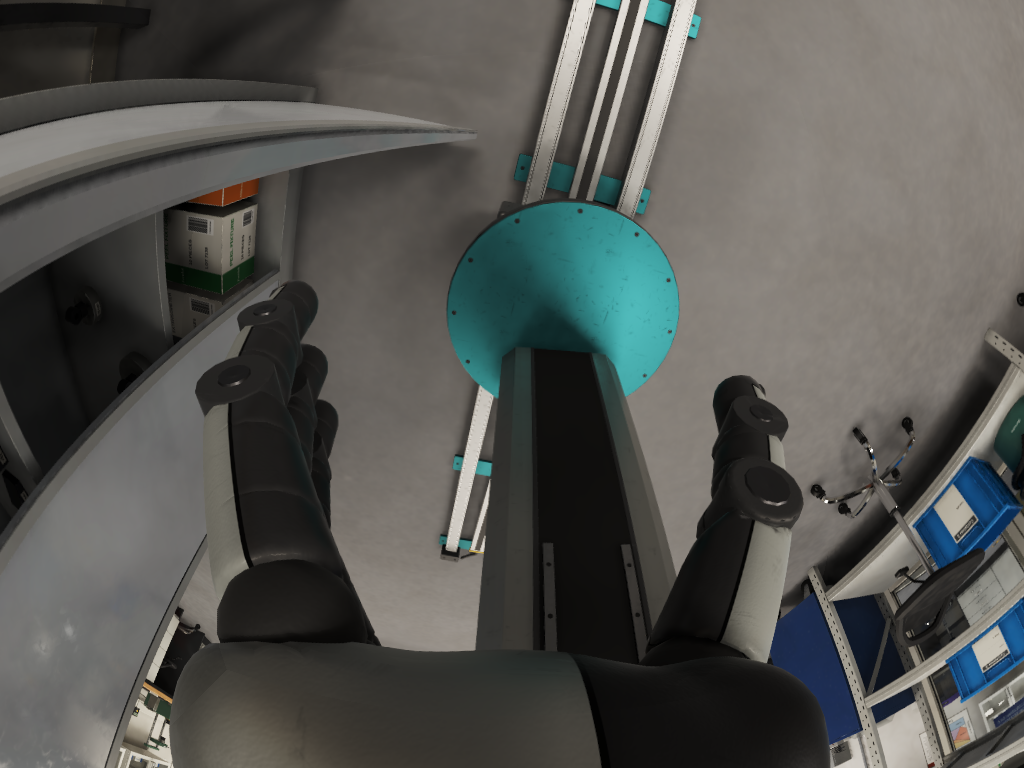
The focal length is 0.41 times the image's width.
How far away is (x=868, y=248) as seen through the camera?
0.848 meters

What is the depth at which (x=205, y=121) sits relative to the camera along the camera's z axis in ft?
0.496

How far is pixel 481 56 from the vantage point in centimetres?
68.9

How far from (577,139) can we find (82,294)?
1.050 metres

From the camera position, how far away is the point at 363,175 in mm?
835

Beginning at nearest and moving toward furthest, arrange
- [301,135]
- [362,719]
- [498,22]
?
[362,719], [301,135], [498,22]

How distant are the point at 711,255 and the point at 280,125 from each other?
996 millimetres

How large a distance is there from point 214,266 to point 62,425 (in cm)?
57.5

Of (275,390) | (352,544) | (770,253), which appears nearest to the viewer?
(275,390)

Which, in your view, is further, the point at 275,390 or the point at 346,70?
the point at 346,70

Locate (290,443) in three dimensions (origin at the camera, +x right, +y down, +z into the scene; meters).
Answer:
(-0.036, 0.010, 0.062)

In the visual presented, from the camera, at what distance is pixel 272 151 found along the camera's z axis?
0.123 meters

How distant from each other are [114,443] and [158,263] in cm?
29.0

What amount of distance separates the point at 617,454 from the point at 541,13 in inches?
33.95

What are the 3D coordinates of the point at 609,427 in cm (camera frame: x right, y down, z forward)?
(14.2, 6.3, 60.3)

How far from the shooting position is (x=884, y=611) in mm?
1504

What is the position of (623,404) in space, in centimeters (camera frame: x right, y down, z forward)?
(18.1, 3.3, 67.0)

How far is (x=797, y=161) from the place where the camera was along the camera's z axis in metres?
0.756

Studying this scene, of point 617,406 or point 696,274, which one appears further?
point 696,274

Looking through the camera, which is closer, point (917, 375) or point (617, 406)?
point (617, 406)

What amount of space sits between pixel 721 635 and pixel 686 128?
3.226 feet

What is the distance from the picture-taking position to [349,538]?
1583mm

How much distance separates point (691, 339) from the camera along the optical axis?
1.041 meters
